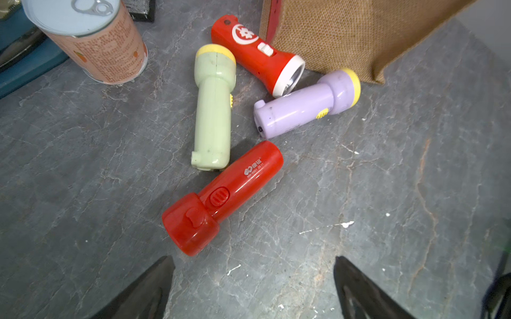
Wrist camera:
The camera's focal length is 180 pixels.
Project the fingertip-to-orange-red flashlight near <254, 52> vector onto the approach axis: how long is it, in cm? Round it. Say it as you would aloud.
Seventeen centimetres.
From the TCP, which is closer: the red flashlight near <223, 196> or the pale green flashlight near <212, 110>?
The red flashlight.
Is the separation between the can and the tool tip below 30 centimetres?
Yes.
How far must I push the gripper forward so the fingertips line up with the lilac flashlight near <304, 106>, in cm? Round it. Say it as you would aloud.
Fourteen centimetres.
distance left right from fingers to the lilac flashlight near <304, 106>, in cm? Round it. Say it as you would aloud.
Right: six centimetres.
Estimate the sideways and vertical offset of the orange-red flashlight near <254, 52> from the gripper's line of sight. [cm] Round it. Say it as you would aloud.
Right: zero centimetres; up: ten centimetres.
